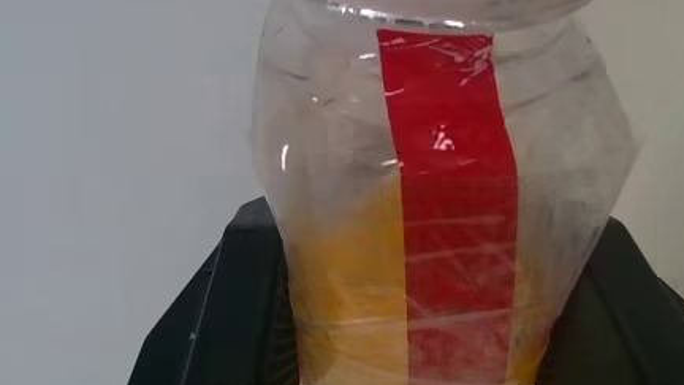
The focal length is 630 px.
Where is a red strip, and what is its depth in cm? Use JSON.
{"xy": [453, 143], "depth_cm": 7.1}
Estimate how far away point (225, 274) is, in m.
0.068
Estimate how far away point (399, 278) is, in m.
0.066
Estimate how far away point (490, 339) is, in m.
0.068
